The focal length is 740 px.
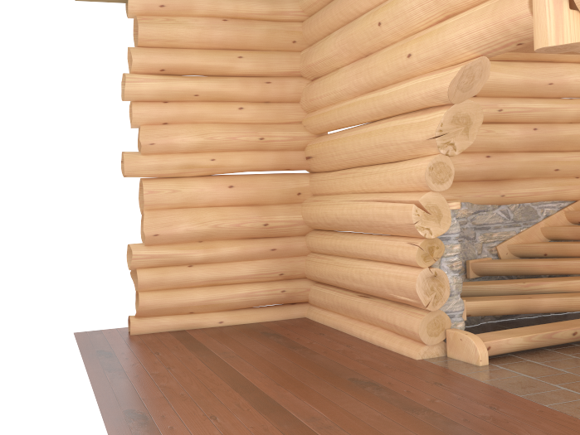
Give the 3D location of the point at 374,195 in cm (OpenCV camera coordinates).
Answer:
(93, -25, 811)

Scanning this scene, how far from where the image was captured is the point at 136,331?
30.7 ft

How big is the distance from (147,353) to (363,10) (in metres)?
4.53

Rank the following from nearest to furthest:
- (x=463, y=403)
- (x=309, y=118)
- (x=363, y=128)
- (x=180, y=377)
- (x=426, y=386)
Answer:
1. (x=463, y=403)
2. (x=426, y=386)
3. (x=180, y=377)
4. (x=363, y=128)
5. (x=309, y=118)

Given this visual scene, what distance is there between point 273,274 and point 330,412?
14.4 feet

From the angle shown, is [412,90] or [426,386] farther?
[412,90]

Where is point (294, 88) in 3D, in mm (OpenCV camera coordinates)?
(67, -1744, 9846)

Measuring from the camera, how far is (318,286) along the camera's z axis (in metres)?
9.92

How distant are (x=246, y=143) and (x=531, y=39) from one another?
4.85 metres

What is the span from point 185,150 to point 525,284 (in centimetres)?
449

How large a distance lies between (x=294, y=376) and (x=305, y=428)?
5.02 ft

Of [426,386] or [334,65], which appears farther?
[334,65]

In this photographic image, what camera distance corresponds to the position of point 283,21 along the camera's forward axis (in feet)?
32.5

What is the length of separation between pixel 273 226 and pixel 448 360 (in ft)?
11.3

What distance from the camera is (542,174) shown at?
9.08m

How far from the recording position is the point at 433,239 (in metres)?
7.21

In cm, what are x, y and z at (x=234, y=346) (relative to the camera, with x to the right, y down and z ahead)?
(-62, 144, 828)

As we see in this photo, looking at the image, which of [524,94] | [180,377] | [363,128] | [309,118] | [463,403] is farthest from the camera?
[309,118]

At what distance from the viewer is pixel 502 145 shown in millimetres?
8863

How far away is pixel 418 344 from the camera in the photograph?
24.0 feet

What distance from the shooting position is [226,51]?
31.6 feet

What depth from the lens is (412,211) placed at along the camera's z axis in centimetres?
709

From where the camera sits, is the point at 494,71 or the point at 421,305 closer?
the point at 421,305
